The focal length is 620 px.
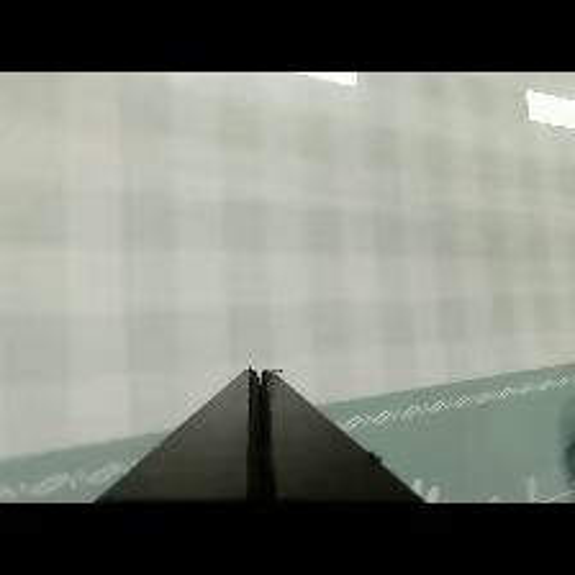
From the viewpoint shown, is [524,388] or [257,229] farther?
[524,388]

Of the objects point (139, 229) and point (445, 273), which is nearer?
point (139, 229)

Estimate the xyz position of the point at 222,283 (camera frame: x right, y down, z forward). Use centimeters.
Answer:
(-3.4, -1.0, 45.6)

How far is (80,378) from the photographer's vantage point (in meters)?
0.39

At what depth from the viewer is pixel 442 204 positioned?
606 mm

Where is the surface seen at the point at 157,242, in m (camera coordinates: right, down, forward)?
(-0.077, -0.038, 0.431)

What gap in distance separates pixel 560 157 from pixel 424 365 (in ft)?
1.12

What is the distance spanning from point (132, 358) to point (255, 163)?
0.18 m

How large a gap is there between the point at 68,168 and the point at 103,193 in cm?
2.8

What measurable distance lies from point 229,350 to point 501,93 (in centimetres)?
45.7

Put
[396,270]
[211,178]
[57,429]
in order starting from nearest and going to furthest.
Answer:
[57,429], [211,178], [396,270]

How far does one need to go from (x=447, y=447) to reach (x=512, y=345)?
0.14 m

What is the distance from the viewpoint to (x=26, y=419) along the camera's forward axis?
0.37 m

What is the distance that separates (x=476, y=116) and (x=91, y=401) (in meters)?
0.48

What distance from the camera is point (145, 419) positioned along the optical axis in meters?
0.41

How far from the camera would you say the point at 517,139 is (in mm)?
677

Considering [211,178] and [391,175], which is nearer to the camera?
[211,178]

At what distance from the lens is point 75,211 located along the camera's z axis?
0.40 metres

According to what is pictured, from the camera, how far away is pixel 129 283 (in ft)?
1.36

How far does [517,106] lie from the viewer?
69.9 centimetres

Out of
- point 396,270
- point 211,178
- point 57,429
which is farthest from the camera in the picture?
point 396,270

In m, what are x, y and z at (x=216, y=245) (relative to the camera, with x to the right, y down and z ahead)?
(-0.038, -0.039, 0.457)

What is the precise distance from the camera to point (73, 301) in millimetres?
394
